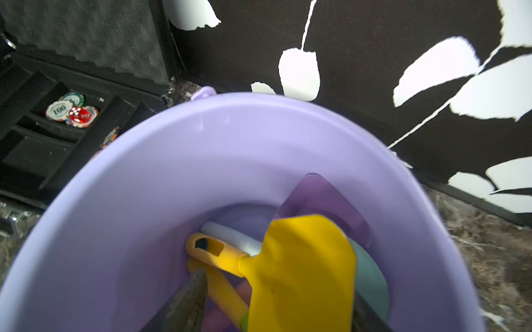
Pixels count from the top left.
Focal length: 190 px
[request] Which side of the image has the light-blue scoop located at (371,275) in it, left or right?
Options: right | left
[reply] right
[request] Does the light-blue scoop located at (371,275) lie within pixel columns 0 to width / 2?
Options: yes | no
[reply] no
